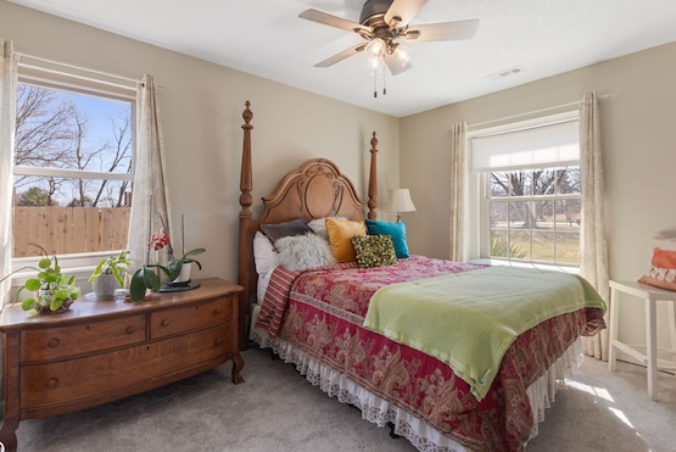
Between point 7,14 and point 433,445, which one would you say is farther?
point 7,14

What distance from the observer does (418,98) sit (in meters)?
3.81

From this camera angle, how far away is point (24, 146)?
2259 mm

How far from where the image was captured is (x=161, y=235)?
2.37 metres

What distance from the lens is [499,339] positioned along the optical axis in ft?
4.54

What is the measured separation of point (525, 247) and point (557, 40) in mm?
2052

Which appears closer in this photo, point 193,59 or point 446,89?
point 193,59

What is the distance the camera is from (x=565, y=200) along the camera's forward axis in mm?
3312

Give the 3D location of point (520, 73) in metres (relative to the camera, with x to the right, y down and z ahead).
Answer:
(1.77, -1.48, 3.13)

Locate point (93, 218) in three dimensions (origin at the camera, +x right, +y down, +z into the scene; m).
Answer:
(-1.84, -0.06, 2.52)

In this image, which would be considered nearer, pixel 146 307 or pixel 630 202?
pixel 146 307

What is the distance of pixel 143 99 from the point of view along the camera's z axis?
250 cm

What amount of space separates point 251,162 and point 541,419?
111 inches

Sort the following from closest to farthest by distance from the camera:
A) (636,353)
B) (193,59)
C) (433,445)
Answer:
1. (433,445)
2. (636,353)
3. (193,59)

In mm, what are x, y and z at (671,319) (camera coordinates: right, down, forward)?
(2518, 703, 2478)

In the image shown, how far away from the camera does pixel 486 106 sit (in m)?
3.70

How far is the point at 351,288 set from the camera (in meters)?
2.11

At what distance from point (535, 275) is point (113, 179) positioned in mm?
3195

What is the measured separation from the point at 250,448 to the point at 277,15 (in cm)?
263

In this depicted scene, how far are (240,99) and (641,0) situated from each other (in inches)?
120

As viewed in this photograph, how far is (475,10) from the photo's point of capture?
2133 mm

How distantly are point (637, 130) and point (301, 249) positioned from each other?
2.99 m

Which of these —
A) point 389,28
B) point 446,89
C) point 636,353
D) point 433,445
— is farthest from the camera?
point 446,89
